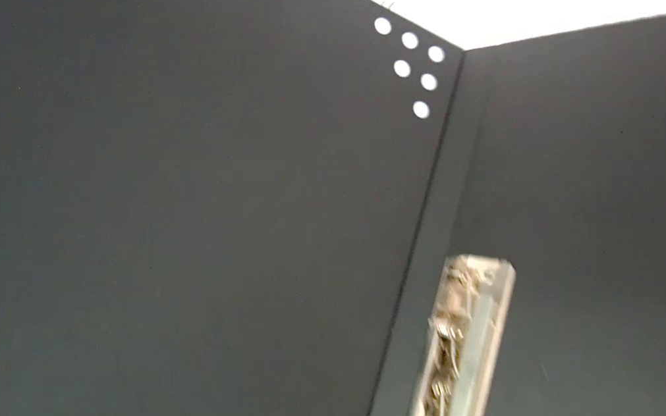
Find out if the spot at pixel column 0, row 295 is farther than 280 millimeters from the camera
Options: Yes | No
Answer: No
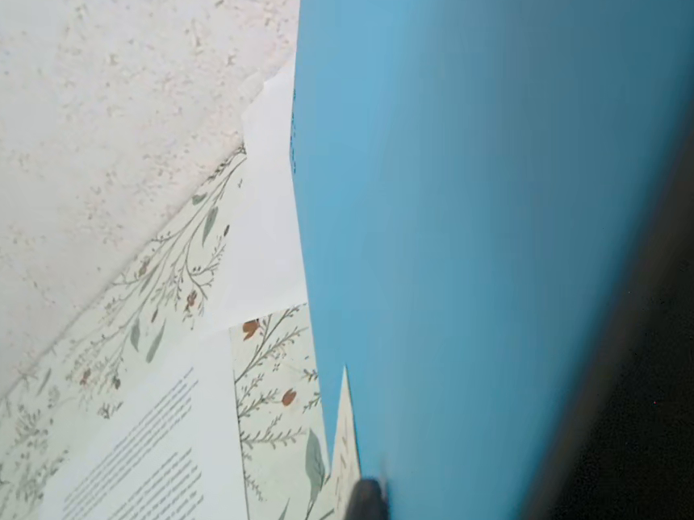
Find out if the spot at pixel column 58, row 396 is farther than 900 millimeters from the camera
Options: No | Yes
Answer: No
